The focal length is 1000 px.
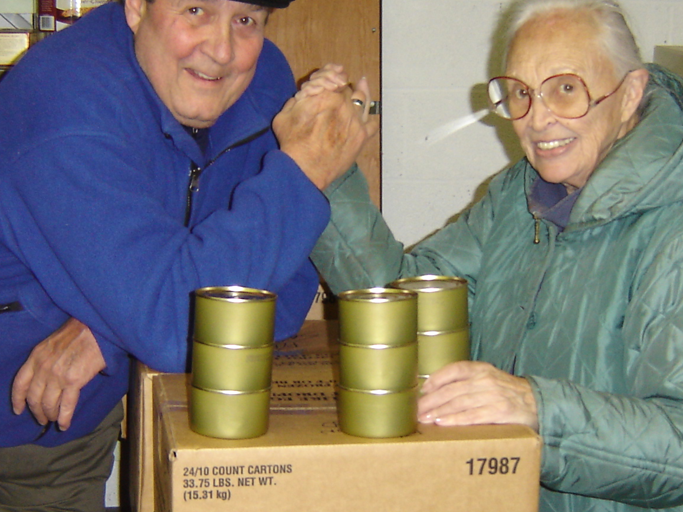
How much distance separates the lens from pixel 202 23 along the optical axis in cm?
148

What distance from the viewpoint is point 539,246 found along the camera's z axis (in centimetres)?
143

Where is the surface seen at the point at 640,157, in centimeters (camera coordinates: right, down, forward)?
(37, -12, 126)

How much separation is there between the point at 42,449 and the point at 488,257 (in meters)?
0.87

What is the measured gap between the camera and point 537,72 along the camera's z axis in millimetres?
1415

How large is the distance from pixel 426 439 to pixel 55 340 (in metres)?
0.77

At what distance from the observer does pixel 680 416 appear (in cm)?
112

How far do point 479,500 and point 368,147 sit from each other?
1.66 meters

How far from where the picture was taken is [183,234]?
129 cm

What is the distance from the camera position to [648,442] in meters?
1.10

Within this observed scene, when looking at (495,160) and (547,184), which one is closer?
(547,184)

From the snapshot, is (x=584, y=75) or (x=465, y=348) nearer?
(x=465, y=348)

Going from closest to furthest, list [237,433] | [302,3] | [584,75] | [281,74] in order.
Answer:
[237,433] < [584,75] < [281,74] < [302,3]

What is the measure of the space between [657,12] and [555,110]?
1.50 metres

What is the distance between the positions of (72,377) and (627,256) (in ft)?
2.74

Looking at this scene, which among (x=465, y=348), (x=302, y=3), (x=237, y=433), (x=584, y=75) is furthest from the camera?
(x=302, y=3)

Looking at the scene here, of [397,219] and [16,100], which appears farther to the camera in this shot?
[397,219]

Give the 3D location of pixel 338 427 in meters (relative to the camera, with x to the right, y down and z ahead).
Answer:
(0.00, 0.18, 1.03)

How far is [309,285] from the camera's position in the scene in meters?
1.60

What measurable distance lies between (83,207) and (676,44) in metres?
1.93

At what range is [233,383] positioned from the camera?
0.97 metres

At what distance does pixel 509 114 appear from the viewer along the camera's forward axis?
1.46 meters

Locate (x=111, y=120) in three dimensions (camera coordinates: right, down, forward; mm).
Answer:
(-313, -182, 1372)
